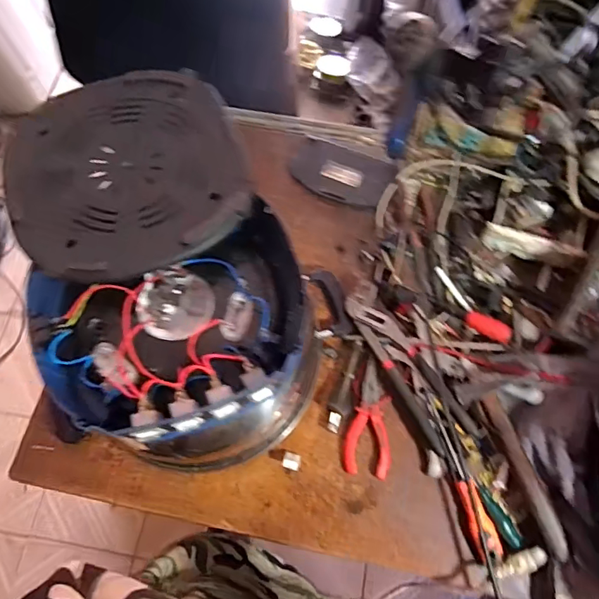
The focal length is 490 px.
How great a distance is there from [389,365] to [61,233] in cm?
41.4

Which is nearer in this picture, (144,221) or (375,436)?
(144,221)

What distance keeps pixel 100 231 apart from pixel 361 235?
1.262ft

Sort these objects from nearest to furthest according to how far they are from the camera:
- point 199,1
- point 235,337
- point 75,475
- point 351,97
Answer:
point 235,337 → point 75,475 → point 199,1 → point 351,97

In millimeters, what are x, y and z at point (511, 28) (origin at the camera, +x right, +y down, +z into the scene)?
(242, -309, 561)

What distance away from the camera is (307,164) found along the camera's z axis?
30.47 inches

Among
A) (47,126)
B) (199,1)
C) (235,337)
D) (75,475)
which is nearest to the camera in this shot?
(235,337)

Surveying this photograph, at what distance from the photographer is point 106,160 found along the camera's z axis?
0.533 meters

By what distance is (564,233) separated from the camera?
0.706 metres

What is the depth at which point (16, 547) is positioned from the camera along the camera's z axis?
1.347 m

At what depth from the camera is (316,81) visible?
6.322 ft

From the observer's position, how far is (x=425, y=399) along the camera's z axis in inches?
24.88

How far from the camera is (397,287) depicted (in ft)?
2.310

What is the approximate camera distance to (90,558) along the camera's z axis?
134.3 centimetres

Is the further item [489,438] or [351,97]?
[351,97]

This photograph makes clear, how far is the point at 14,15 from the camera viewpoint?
1735 mm

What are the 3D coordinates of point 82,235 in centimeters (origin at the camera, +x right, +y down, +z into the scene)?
(-21.7, -6.4, 49.3)

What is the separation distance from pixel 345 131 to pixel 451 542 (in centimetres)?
64.2

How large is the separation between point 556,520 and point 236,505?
14.64 inches

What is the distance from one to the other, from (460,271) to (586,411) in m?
0.254

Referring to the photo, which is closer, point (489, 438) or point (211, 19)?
point (489, 438)

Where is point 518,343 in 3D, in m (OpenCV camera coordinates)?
(0.285, 0.057, 0.639)

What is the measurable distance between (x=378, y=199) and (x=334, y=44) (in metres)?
1.577
